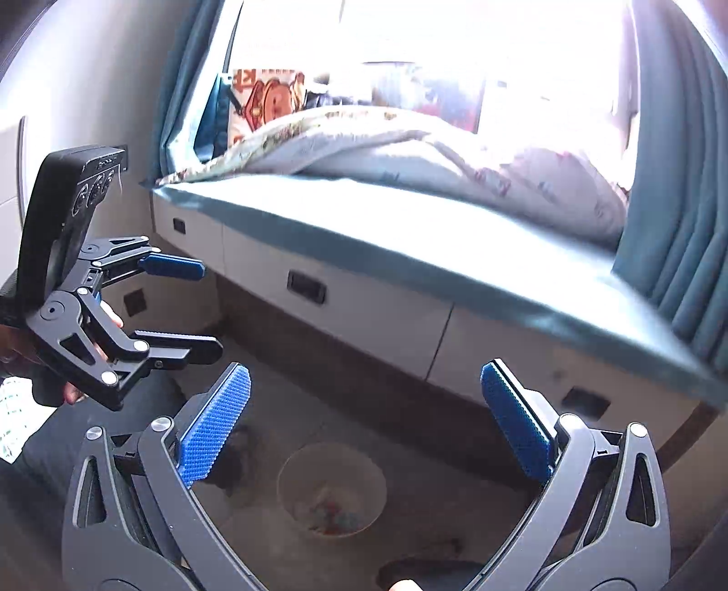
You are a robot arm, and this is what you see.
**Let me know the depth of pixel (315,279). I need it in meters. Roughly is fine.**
I'd say 0.42 m.

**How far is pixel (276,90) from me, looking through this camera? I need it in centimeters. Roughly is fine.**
Close to 72 cm.

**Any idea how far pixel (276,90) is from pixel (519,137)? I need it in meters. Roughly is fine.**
approx 0.88 m

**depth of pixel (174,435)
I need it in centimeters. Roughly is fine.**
I'd estimate 6 cm.

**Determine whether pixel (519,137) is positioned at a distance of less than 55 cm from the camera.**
nope

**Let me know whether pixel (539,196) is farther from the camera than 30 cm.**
yep

